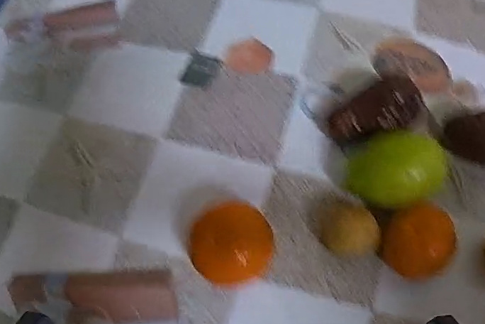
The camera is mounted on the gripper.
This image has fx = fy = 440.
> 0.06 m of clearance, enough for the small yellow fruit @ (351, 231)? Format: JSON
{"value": true}
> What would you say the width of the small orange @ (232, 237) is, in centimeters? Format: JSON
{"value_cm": 3.8}
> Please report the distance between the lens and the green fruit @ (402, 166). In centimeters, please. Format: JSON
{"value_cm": 19.7}
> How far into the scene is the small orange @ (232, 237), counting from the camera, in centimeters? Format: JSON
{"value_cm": 18.7}
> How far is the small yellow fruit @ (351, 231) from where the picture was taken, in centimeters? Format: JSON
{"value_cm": 19.8}
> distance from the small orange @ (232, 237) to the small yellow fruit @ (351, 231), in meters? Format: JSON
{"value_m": 0.056}
